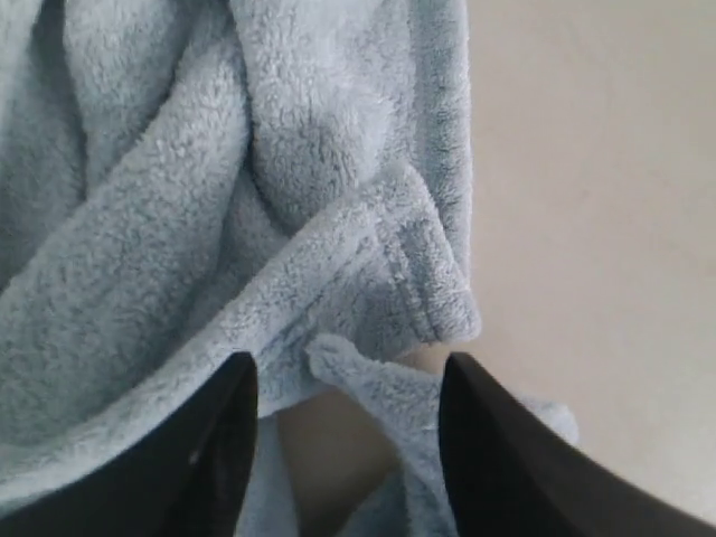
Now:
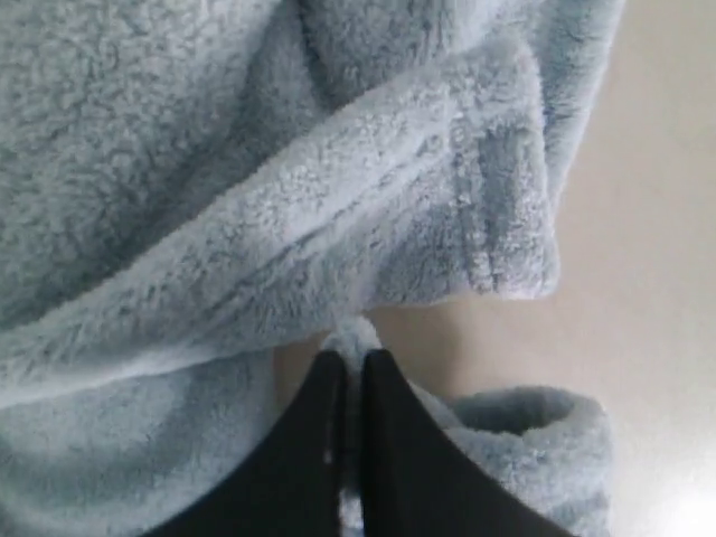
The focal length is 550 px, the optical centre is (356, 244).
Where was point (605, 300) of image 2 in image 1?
[540, 335]
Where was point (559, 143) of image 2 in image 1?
[455, 222]
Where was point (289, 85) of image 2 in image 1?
[253, 225]
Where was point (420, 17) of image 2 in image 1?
[330, 163]
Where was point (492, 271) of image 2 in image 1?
[431, 324]
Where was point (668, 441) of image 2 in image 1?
[636, 448]
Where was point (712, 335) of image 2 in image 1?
[640, 348]
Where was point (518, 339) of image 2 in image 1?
hidden
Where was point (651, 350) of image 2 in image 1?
[593, 370]
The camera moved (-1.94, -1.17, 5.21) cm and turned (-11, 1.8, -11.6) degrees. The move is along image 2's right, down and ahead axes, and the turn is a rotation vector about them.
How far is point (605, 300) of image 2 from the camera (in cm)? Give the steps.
Match in image 1: (540, 335)
Lens distortion: small
Corrected for the turn = (540, 335) rotated by (11, -1.8, 11.6) degrees = (507, 261)
Parallax in x = 507 − 605 = -98 px
Pixels from centre = 507 − 356 = 151 px
Depth = (focal length × move right − pixels from centre × move ahead) ÷ parallax = (550 × (-1.94) − 151 × 5.21) ÷ (-98) = (-1067 − 786.71) ÷ (-98) = -1853.71 ÷ (-98) = 18.9 cm
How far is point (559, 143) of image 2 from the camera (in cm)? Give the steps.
Match in image 1: (455, 222)
Lens distortion: small
Corrected for the turn = (455, 222) rotated by (11, -1.8, 11.6) degrees = (453, 135)
Parallax in x = 453 − 559 = -106 px
Pixels from centre = 453 − 356 = 97 px
Depth = (focal length × move right − pixels from centre × move ahead) ÷ parallax = (550 × (-1.94) − 97 × 5.21) ÷ (-106) = (-1067 − 505.37) ÷ (-106) = -1572.37 ÷ (-106) = 14.8 cm
